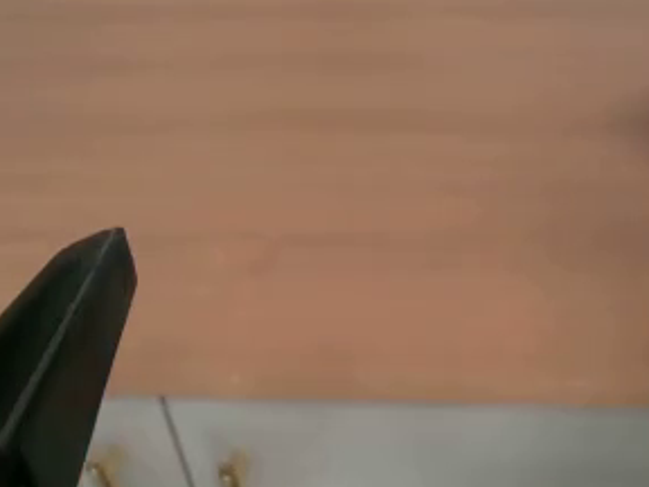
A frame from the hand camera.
> Depth of the point at (x=343, y=75) from the viewer?
64.0 cm
> The point at (x=638, y=181) — depth?
49.9 cm
> What's the straight distance from the point at (x=503, y=80) over to the point at (x=138, y=163)?
30.4 cm
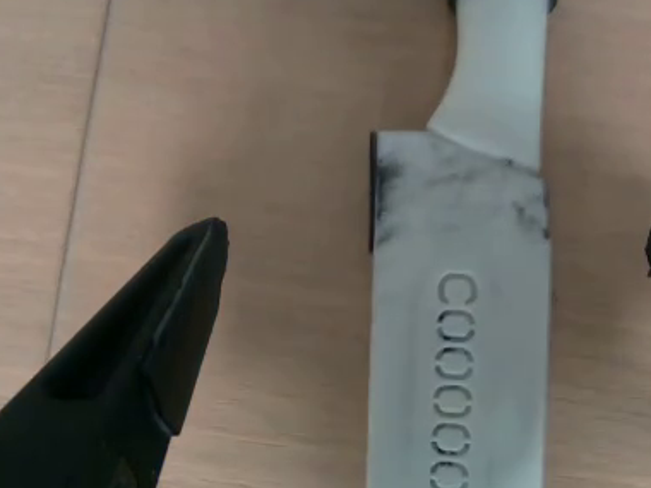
> Depth of the point at (x=435, y=449) from the viewer?
12.3 cm
> The point at (x=408, y=76) — depth?
14.6 cm
> What's the straight distance from the knife at (x=461, y=336) over to the point at (x=288, y=428)?
5.1 cm
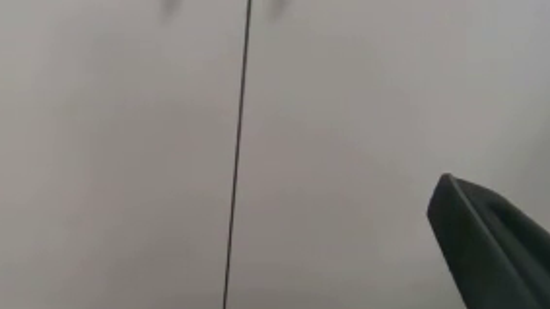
> Depth of the point at (x=230, y=191) from the viewer?
62.5 cm
> The cabinet doors at (x=409, y=105) — depth?
58.2 cm
> What's the straight distance from the point at (x=105, y=193) over to the cabinet doors at (x=409, y=105)?
28.6 cm
